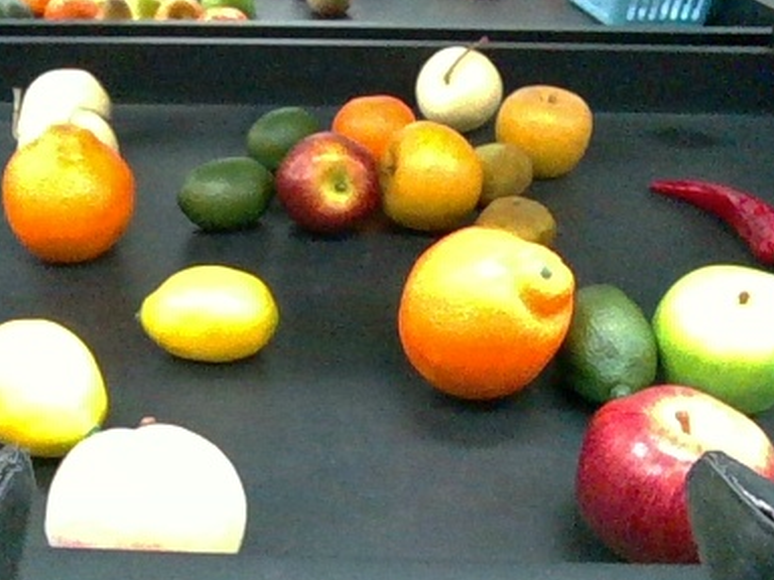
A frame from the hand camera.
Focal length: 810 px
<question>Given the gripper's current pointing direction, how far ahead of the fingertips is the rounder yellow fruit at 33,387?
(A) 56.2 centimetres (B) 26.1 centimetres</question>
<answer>(B) 26.1 centimetres</answer>
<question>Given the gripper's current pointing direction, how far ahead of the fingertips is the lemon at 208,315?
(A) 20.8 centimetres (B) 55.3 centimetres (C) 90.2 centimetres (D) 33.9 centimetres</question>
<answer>(D) 33.9 centimetres</answer>
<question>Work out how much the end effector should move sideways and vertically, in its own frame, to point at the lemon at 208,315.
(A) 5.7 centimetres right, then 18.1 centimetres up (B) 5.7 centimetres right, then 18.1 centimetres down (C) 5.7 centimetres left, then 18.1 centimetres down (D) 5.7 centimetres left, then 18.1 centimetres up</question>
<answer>(C) 5.7 centimetres left, then 18.1 centimetres down</answer>
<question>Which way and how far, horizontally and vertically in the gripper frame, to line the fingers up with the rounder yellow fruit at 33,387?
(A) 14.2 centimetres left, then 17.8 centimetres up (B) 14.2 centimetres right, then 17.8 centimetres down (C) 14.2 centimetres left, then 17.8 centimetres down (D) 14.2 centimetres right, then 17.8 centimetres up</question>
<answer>(C) 14.2 centimetres left, then 17.8 centimetres down</answer>
